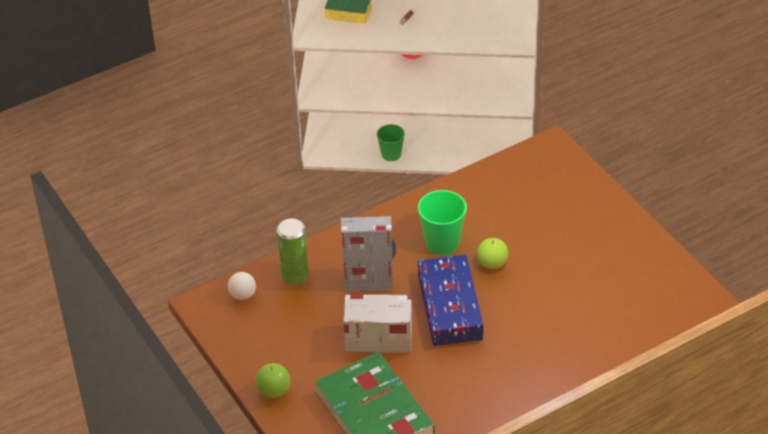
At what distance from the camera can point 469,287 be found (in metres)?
3.413

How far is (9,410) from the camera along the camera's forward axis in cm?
436.8

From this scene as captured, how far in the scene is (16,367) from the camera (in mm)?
4460

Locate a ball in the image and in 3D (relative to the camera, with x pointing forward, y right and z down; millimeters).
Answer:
[242, 286], at (3427, -264, 129)

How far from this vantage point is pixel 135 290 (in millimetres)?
4628

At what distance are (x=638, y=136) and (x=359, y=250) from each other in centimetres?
176.6

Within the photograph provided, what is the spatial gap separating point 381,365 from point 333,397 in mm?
111

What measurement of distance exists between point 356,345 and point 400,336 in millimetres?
86

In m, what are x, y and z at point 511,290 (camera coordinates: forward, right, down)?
(3.461, 0.240, 0.139)

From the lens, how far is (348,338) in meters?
3.339

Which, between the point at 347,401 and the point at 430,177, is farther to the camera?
the point at 430,177

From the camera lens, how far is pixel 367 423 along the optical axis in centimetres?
321.0

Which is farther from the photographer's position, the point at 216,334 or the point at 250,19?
the point at 250,19

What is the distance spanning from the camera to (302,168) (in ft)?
16.124

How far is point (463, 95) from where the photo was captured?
4.787 metres

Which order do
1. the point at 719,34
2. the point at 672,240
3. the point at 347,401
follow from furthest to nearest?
the point at 719,34
the point at 672,240
the point at 347,401

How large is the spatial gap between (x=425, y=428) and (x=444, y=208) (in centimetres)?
51.4

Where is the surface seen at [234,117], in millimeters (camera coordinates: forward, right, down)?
(5073, -414, -274)
